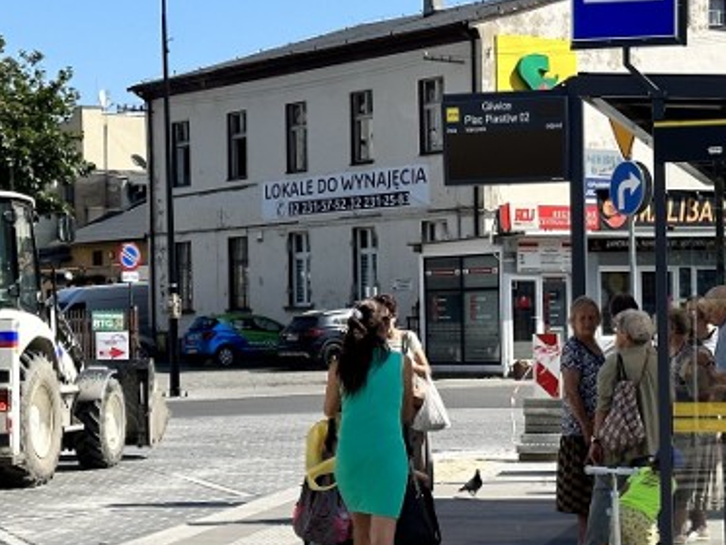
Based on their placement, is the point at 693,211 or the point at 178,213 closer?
the point at 693,211

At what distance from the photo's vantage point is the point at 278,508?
16164 mm

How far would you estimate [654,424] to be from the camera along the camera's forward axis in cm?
1024

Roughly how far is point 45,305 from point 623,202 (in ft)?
19.6

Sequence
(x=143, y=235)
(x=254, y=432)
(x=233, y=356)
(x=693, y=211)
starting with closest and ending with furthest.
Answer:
1. (x=693, y=211)
2. (x=254, y=432)
3. (x=233, y=356)
4. (x=143, y=235)

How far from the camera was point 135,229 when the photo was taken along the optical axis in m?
65.2

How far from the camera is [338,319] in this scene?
48.4 metres

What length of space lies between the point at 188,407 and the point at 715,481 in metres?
25.4

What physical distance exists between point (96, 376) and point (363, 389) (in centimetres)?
1234

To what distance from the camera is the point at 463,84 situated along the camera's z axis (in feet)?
165

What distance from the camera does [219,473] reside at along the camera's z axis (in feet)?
67.1

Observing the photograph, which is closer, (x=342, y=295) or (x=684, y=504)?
(x=684, y=504)

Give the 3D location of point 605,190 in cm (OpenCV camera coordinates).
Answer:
(236, -80, 1993)

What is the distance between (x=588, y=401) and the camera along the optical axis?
1137cm

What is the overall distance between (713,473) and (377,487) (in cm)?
157

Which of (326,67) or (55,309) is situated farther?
(326,67)

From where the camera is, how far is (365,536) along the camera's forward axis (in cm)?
966

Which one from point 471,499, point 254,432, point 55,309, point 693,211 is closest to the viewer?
point 693,211

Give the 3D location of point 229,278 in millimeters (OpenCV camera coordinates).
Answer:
(-3833, 169, 57785)

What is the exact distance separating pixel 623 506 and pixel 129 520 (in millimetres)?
6737

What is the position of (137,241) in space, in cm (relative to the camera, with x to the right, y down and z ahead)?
(-702, -97, 6258)

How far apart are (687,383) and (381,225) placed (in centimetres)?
4306

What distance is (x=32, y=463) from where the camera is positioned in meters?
18.9
